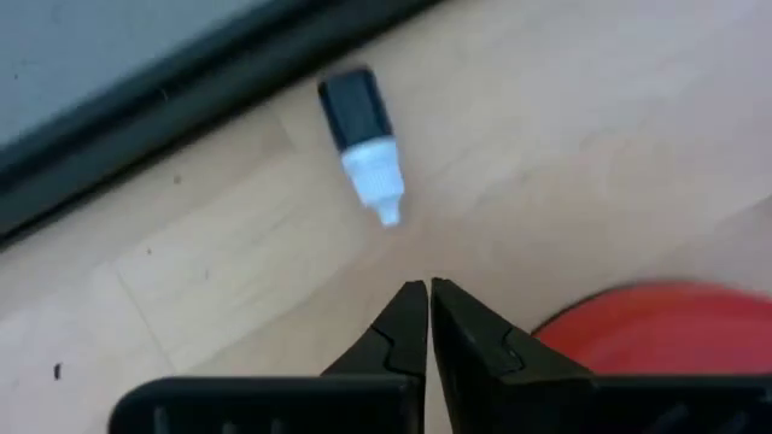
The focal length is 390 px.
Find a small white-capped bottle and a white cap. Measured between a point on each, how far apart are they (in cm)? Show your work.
Small white-capped bottle: pixel (352, 103), depth ≈ 12.0 cm
White cap: pixel (368, 158), depth ≈ 12.0 cm
Difference across the image ≈ 1.8 cm
Depth difference = 12.0 - 12.0 = 0.0 cm
Distance = sqrt(difference across the image^2 + depth difference^2) = sqrt(1.8^2 + 0.0^2) = 1.8 cm
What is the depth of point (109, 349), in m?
0.131
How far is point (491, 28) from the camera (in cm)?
12.8
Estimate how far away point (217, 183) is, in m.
0.129
